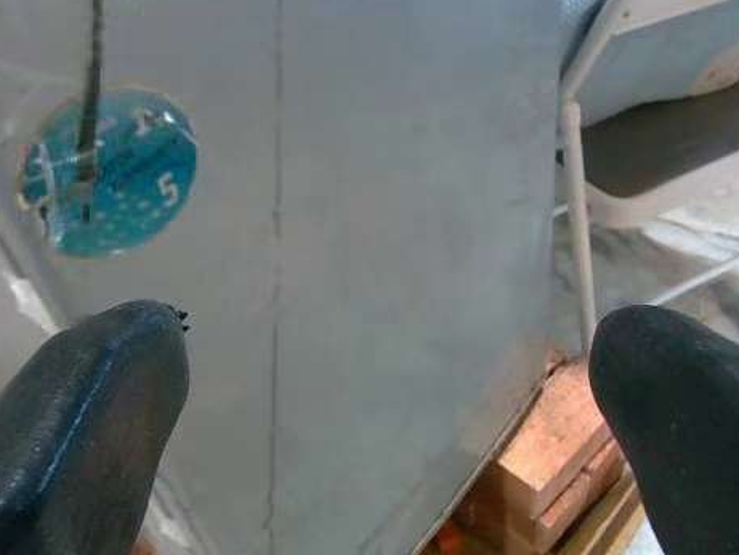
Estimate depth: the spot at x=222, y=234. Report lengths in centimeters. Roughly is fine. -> 33 cm
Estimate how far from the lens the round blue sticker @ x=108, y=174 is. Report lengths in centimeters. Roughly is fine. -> 27 cm
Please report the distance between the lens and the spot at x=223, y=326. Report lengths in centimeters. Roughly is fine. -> 35 cm
